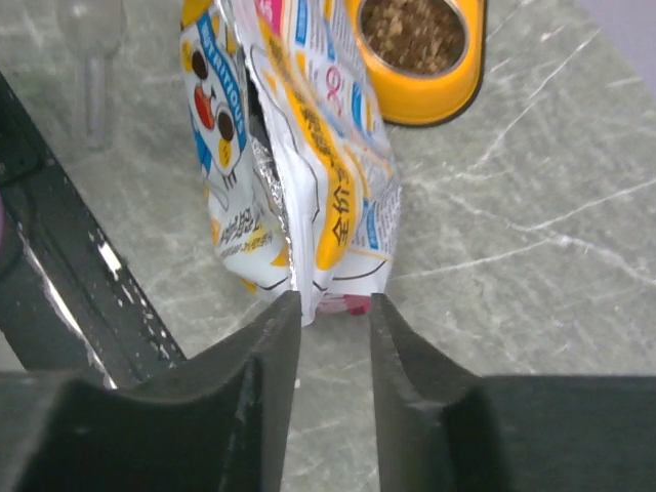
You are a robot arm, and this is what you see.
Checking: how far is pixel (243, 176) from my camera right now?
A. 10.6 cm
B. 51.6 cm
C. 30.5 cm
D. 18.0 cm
C
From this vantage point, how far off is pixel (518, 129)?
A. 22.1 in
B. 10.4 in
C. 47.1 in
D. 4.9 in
A
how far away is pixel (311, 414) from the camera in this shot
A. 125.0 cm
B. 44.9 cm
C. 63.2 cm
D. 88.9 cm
B
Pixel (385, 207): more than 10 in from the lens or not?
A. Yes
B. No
A
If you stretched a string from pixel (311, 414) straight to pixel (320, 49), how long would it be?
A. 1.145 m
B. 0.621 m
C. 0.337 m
C
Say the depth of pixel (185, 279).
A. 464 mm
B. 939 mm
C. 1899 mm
A
